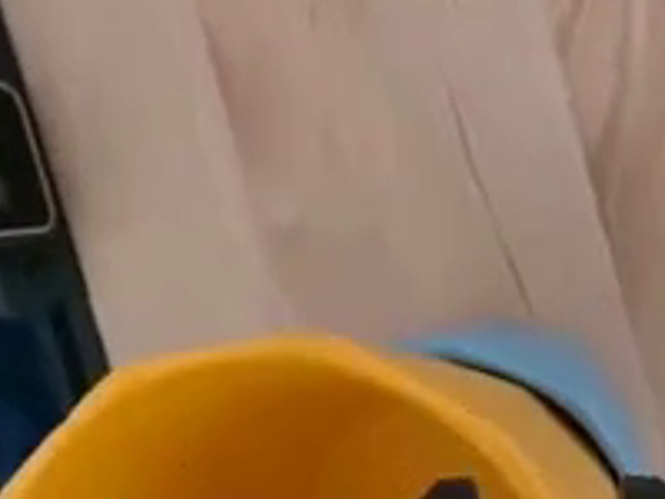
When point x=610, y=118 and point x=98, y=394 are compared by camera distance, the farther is point x=610, y=118.
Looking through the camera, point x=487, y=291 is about 29 cm away.
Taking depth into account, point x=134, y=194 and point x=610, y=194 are 13 cm apart.
